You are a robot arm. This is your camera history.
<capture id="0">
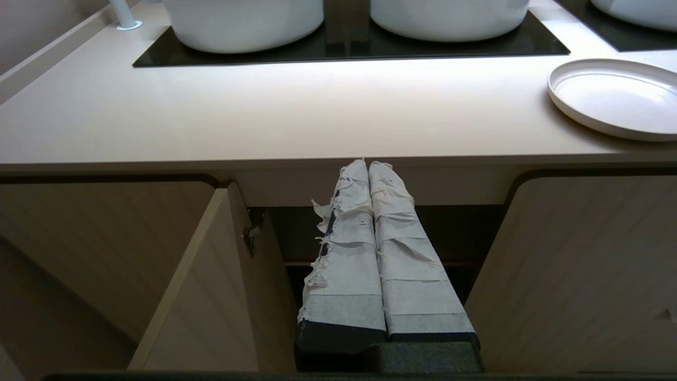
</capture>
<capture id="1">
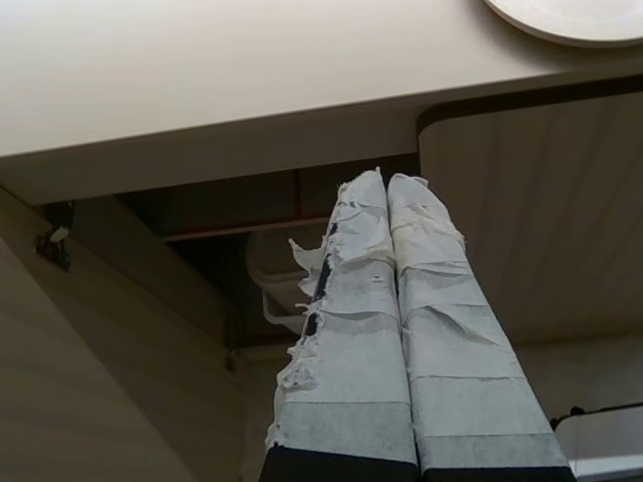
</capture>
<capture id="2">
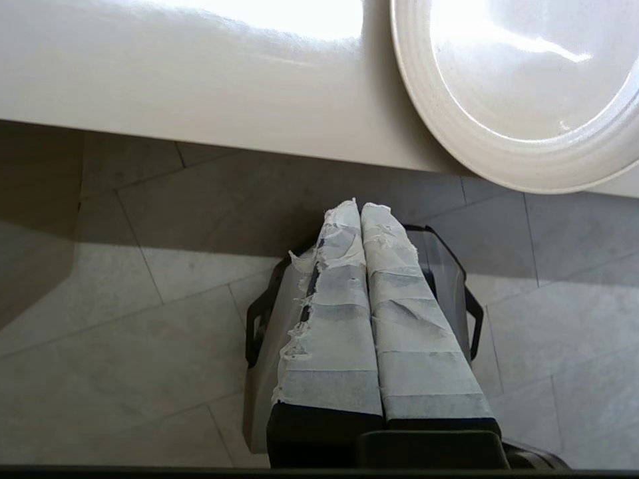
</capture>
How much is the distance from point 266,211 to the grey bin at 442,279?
about 489 mm

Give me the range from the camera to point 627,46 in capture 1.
about 428 mm

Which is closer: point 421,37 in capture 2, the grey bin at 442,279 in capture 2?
point 421,37 in capture 2

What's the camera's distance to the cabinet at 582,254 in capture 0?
about 574 mm

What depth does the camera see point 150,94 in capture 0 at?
about 579 mm

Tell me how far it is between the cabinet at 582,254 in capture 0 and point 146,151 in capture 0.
about 701 mm

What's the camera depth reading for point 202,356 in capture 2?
about 1232 mm

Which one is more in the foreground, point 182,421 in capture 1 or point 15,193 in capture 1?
point 15,193 in capture 1

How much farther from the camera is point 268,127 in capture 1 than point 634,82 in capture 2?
194 mm

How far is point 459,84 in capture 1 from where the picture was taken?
about 437 mm

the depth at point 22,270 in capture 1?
about 580 mm

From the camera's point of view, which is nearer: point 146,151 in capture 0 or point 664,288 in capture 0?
point 146,151 in capture 0

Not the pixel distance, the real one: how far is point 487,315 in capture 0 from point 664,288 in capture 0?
about 321 mm

